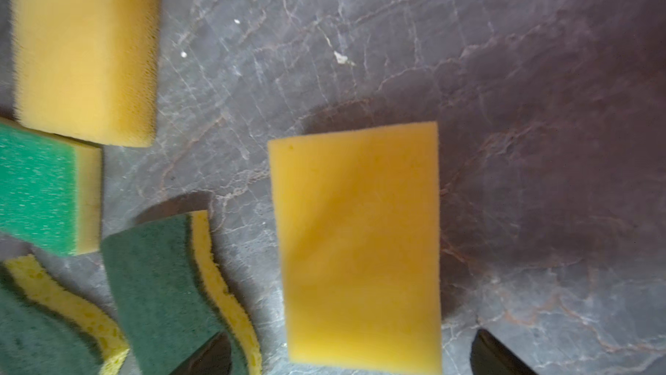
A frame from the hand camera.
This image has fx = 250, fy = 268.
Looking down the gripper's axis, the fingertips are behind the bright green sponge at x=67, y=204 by 3.0 inches.
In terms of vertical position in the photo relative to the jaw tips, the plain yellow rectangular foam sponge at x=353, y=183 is further up.
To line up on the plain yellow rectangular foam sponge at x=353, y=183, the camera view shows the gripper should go up.
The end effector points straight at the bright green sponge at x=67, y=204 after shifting 7.0 inches left and 0.8 inches up.
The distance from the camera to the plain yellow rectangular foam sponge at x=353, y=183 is 3.9 inches.
